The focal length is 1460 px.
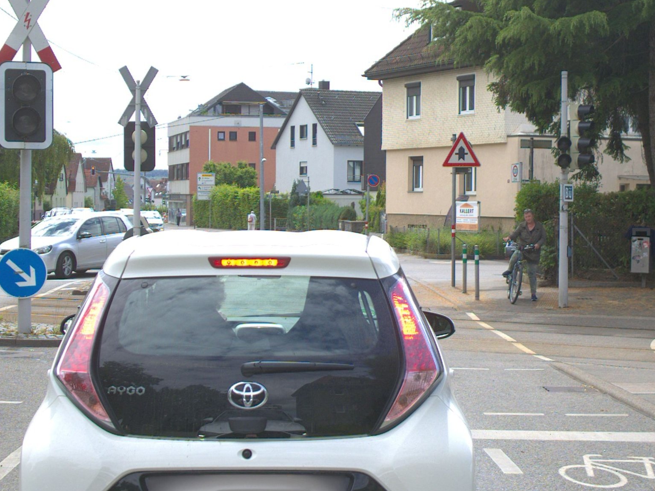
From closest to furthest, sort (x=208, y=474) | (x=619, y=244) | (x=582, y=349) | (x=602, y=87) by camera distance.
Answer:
(x=208, y=474)
(x=582, y=349)
(x=602, y=87)
(x=619, y=244)

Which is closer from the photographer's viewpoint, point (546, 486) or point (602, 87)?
point (546, 486)

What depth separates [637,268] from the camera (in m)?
28.3

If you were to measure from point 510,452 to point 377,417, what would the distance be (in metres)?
5.00

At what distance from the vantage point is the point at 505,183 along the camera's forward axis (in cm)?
5134

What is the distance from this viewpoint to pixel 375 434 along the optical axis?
197 inches

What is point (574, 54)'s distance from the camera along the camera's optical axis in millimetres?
26390

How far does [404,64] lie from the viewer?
57.0 meters

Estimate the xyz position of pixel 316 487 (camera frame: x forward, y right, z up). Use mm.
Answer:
(4932, -37, -812)

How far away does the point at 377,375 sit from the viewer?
16.5 ft

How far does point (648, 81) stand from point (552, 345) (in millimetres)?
9385

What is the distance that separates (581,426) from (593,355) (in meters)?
7.13

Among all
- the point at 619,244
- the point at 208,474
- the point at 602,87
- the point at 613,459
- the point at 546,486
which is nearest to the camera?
the point at 208,474

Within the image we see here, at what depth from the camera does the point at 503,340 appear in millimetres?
20112

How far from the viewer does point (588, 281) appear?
28.5m

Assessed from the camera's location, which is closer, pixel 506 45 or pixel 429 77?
pixel 506 45

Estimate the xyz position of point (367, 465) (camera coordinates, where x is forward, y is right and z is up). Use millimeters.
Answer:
(4963, 138, -744)

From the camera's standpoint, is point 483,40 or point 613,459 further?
point 483,40

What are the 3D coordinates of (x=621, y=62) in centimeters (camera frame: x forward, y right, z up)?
(2611, 526, 324)

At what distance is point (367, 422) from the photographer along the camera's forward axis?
4998 millimetres

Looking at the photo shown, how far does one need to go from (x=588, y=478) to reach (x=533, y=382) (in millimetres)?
6100

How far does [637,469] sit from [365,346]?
15.3ft

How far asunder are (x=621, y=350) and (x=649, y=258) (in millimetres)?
8975
